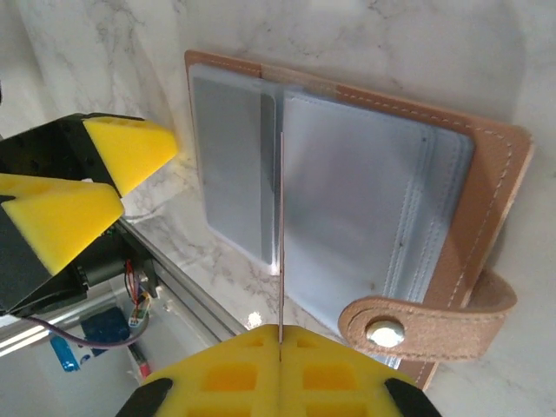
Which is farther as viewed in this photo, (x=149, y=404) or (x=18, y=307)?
(x=18, y=307)

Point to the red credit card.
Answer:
(281, 226)

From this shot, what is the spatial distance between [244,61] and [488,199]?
0.370 feet

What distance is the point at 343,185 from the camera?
0.114 metres

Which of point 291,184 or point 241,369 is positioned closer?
point 241,369

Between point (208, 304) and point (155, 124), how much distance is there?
0.164 meters

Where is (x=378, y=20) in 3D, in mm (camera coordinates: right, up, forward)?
(29, 55, 99)

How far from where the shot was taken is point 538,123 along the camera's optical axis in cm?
7.8

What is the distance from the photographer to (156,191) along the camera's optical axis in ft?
1.018

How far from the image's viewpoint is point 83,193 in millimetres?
144

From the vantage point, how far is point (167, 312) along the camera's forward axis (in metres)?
0.435

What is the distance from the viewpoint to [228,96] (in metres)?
0.150

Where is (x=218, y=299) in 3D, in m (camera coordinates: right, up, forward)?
(-0.049, -0.072, 0.281)

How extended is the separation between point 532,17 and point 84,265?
48.5cm

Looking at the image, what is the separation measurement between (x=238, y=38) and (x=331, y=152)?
0.076 meters

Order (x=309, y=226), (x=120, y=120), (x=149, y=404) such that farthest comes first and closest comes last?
(x=120, y=120), (x=309, y=226), (x=149, y=404)

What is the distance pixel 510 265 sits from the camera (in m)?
0.093

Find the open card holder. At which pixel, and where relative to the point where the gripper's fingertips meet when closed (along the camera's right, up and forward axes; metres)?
(486, 173), offset (0.052, 0.046, -0.008)

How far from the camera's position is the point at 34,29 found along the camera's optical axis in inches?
19.90
